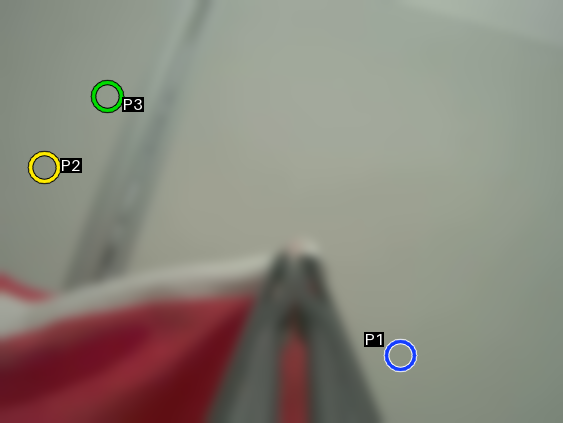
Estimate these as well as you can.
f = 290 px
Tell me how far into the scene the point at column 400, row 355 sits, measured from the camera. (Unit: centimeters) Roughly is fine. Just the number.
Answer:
35
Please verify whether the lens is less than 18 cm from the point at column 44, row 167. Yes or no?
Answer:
no
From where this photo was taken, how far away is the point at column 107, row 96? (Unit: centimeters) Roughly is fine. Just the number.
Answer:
43
